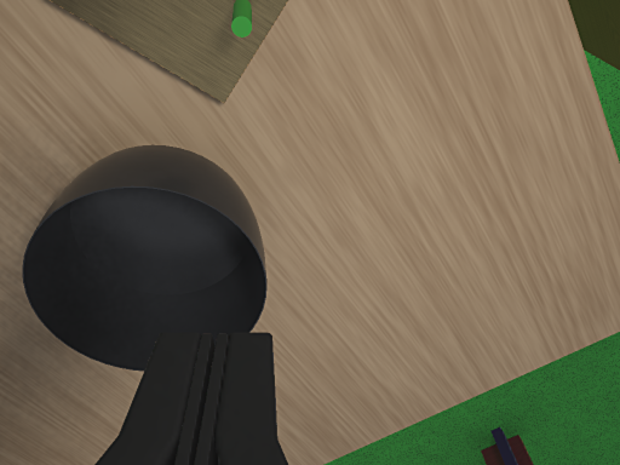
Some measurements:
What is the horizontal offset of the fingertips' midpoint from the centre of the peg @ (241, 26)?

1.5 centimetres.

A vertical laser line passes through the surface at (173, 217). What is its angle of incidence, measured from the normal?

0 degrees.

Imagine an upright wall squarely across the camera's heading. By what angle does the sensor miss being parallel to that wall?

56 degrees.

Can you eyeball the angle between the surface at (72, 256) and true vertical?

14 degrees.

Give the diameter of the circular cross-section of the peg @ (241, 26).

1.5 centimetres.

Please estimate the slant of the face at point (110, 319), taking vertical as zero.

7 degrees.

